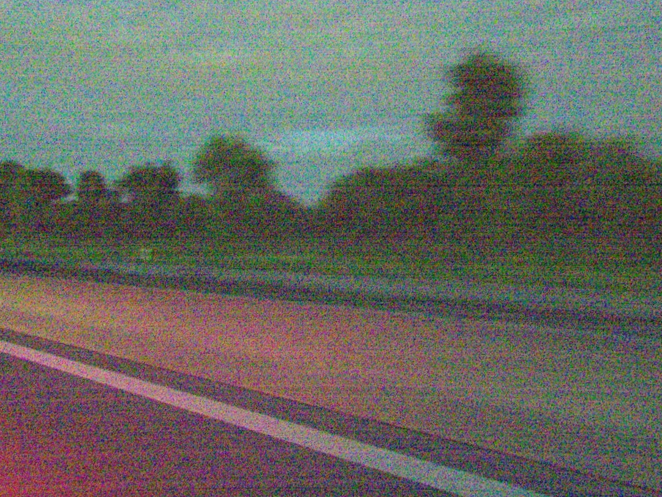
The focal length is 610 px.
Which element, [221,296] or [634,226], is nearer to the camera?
[221,296]

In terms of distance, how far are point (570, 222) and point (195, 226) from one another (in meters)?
26.6

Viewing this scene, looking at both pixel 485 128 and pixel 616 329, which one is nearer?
pixel 616 329

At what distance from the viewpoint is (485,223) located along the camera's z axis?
29.3 meters

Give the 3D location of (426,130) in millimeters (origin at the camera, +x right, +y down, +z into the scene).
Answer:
(4943, -5968, 31722)

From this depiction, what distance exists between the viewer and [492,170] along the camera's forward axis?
30677 mm

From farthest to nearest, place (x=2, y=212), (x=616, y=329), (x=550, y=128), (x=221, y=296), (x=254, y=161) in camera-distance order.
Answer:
(x=2, y=212) > (x=254, y=161) > (x=550, y=128) > (x=221, y=296) > (x=616, y=329)

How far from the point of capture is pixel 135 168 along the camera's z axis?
160ft

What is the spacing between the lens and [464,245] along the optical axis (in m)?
30.6

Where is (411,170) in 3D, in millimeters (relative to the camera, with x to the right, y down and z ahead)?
(4427, -4209, 33928)

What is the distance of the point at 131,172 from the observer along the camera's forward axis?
160ft

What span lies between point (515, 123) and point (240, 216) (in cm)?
1861

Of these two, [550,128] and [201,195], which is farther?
[201,195]

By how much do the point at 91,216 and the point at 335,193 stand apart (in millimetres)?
28617

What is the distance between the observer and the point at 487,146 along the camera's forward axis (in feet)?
98.9

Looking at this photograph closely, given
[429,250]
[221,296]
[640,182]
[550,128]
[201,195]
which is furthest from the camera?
[201,195]

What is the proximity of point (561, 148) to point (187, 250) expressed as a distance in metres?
26.3

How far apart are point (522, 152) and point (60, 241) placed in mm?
45509

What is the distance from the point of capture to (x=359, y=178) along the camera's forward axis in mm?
34179

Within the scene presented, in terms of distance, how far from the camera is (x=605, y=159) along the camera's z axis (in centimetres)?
2701

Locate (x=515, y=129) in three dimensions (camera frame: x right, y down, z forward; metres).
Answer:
(9.46, -5.96, 31.68)

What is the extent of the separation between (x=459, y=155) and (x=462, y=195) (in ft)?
7.40

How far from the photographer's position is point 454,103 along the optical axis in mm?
30036
